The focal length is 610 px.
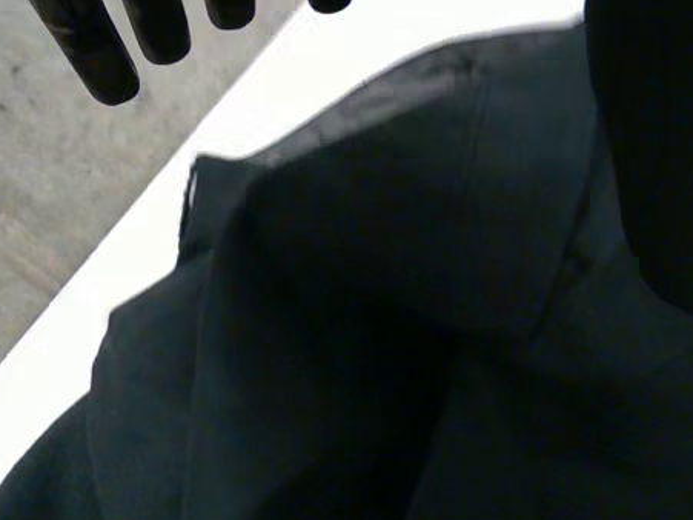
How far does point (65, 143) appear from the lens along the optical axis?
1.939ft

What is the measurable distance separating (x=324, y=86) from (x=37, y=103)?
0.277m

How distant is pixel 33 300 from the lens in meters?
0.577

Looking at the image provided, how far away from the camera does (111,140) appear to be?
62.2cm

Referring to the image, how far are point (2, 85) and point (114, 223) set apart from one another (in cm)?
16.5

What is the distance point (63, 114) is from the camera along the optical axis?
1.930ft

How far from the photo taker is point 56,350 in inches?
20.42

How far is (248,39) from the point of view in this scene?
0.734 metres

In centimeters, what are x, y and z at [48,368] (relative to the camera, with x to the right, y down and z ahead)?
(-24.9, 9.0, 50.4)

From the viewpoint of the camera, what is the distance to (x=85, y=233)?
60.8cm

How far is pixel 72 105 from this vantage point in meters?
0.594

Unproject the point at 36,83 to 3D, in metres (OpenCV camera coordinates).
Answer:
(-0.298, -0.169, 0.569)

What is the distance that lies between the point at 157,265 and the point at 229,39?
331 millimetres

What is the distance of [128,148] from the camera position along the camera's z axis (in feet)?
2.085

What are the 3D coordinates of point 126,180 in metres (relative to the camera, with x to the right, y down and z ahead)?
(-0.233, -0.084, 0.635)
